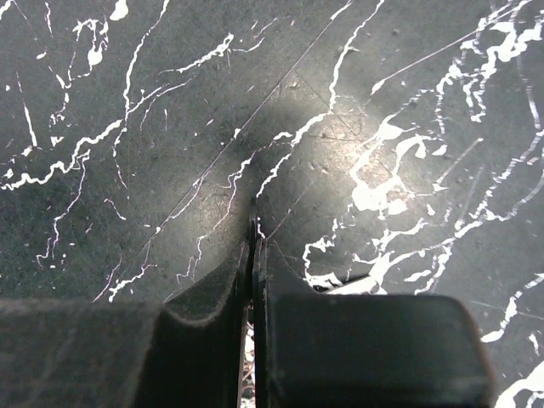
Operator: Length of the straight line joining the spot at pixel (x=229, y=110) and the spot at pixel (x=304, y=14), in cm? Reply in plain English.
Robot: The 3D distance between the spot at pixel (x=229, y=110) and the spot at pixel (x=304, y=14) comes to 4.9 centimeters.
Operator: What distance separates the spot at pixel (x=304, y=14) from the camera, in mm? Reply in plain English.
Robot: The depth of the spot at pixel (x=304, y=14) is 136 millimeters.
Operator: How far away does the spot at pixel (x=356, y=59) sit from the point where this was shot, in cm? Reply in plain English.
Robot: The spot at pixel (x=356, y=59) is at a depth of 13.9 centimeters.
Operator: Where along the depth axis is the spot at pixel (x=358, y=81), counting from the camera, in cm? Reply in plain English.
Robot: The distance between the lens and the spot at pixel (x=358, y=81) is 14.0 centimeters.
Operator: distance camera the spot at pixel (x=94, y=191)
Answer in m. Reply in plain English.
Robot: Seen from the camera, the spot at pixel (x=94, y=191) lies at a depth of 0.156 meters.
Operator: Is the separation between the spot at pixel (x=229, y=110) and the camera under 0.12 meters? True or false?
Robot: False.
